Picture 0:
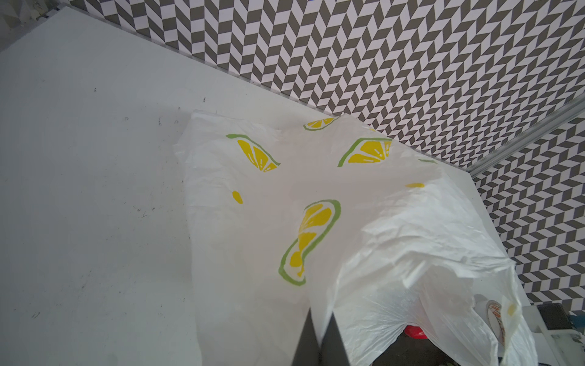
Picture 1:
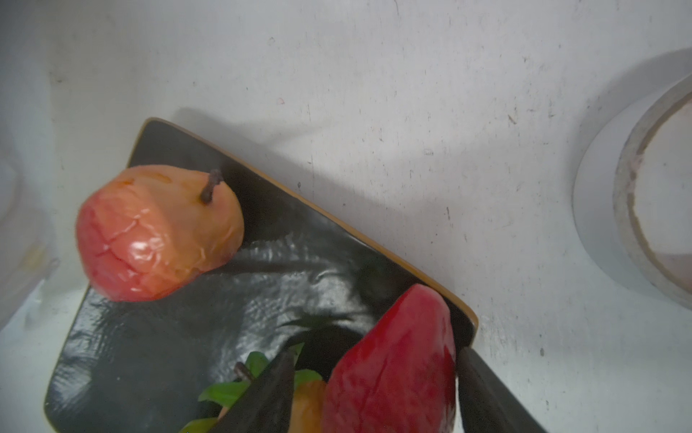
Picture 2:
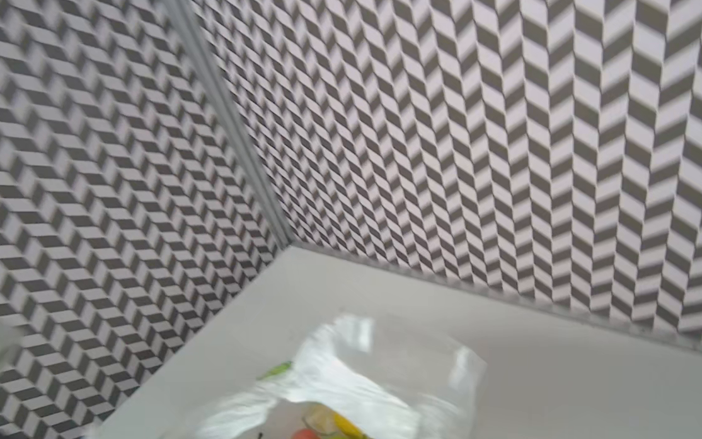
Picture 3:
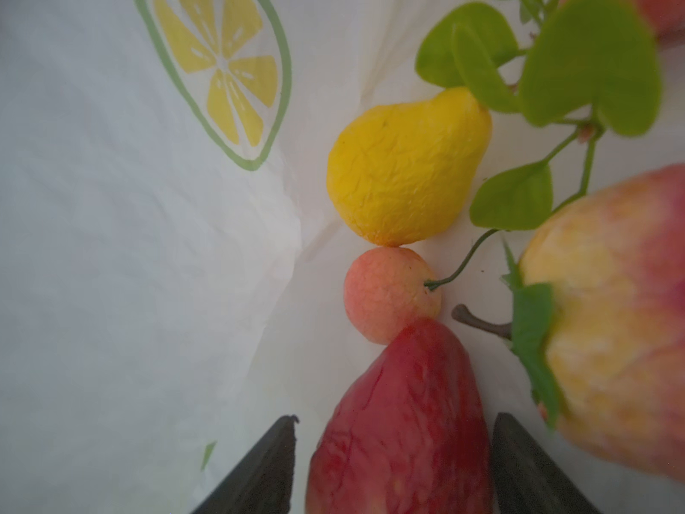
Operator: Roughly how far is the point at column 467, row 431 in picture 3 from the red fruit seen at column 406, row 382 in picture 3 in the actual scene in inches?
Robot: 0.9 inches.
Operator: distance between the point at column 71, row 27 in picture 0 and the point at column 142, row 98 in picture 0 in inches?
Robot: 6.6 inches.
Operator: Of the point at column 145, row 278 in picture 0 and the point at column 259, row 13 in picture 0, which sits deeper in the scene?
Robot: The point at column 259, row 13 in picture 0.
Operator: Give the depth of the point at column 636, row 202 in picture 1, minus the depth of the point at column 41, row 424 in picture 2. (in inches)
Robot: -21.3 inches.
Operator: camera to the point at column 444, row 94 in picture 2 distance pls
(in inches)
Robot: 19.3 inches.
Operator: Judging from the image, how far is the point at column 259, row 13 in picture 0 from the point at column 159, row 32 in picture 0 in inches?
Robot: 8.1 inches.
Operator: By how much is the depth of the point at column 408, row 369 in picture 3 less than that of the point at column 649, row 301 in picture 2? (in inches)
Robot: 15.7 inches.
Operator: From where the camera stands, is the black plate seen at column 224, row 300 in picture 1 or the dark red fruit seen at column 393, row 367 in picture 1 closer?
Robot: The dark red fruit.
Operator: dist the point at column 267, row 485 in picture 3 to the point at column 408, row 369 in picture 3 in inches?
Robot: 1.8 inches.
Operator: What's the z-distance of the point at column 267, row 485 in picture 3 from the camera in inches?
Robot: 3.0 inches.
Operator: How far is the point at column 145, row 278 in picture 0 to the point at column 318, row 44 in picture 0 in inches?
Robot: 19.3 inches.
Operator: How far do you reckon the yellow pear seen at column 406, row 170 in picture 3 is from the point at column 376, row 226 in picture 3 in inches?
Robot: 0.8 inches.
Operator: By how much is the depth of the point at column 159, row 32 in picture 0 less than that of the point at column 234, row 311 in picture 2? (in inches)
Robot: 12.1 inches.
